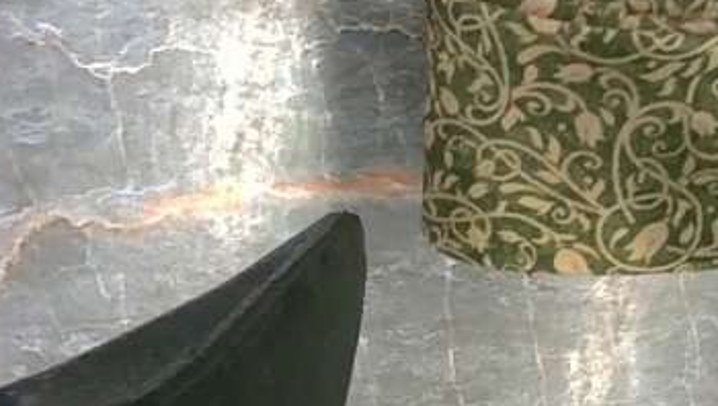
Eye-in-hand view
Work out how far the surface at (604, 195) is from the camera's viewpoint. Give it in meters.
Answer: ~0.145 m
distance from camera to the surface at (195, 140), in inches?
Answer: ~7.3 in
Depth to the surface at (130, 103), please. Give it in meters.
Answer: ~0.184 m
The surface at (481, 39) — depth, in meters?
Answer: ~0.140 m
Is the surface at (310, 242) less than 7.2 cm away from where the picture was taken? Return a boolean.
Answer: false
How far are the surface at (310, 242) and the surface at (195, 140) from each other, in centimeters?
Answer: ~5.9 cm
